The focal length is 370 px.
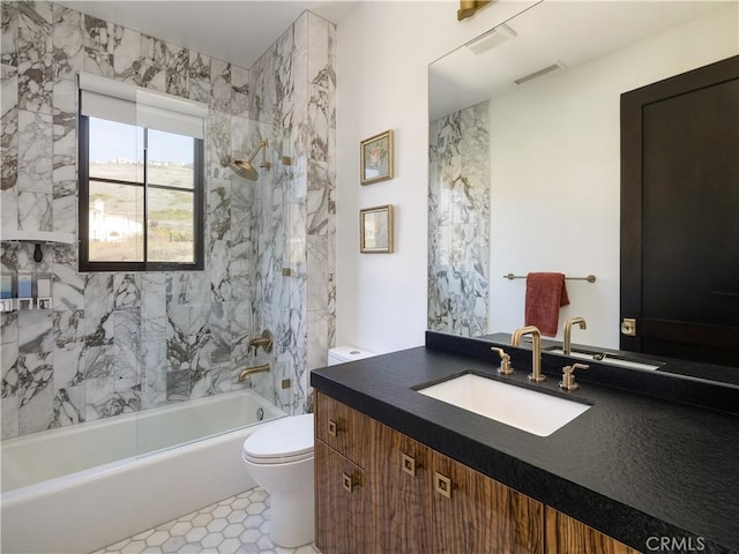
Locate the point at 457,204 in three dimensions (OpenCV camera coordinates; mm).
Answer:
(384, -314, 1601)

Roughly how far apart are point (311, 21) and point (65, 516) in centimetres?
277

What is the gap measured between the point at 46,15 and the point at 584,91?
290cm

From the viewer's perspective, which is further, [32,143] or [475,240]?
[32,143]

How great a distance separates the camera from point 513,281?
1.39 metres

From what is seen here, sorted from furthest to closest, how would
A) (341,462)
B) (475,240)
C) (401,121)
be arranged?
(401,121), (475,240), (341,462)

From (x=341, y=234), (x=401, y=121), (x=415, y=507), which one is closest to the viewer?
(x=415, y=507)

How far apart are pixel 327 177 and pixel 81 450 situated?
2.18 m

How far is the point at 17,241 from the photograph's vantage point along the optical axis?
204 centimetres

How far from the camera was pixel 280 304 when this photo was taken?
2.44 meters

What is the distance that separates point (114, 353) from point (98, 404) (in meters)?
0.32

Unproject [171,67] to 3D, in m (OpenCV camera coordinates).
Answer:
(-1.38, -1.46, 2.57)

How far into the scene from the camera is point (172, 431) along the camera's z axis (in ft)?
6.91

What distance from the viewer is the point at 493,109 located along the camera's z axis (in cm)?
145

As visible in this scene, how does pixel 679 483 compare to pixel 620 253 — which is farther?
pixel 620 253

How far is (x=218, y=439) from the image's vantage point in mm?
1991

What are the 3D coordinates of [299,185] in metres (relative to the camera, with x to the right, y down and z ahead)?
(-0.43, -0.57, 2.27)

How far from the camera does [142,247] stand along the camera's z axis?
2.44 m

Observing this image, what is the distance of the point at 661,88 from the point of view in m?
1.03

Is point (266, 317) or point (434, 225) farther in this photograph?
point (266, 317)

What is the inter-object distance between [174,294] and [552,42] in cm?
228

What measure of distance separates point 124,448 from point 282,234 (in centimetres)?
162

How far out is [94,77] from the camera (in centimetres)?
225
